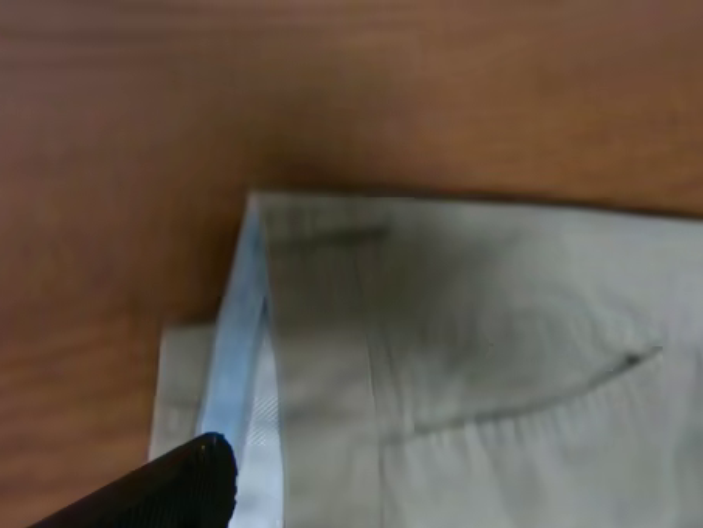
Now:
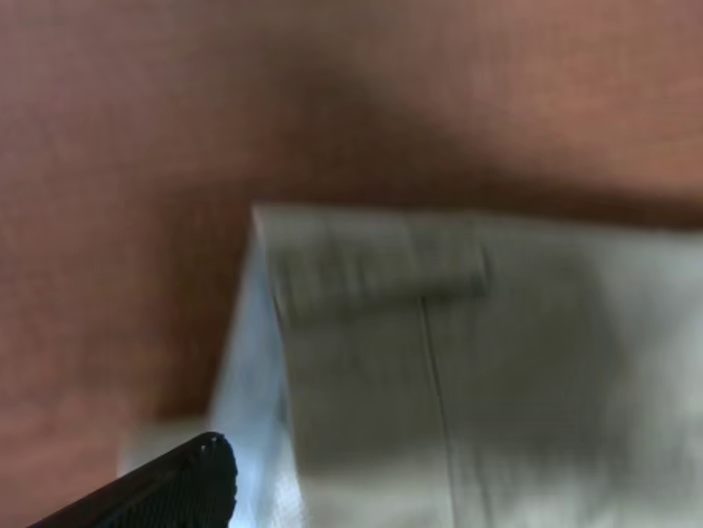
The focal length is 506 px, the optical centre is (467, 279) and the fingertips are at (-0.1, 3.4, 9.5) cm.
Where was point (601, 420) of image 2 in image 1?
[458, 310]
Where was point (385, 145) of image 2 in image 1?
[330, 160]
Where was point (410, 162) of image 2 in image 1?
[345, 170]
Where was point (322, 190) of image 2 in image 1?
[292, 184]
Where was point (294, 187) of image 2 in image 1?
[275, 179]
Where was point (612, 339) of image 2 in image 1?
[462, 262]
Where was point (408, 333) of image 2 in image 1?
[342, 259]
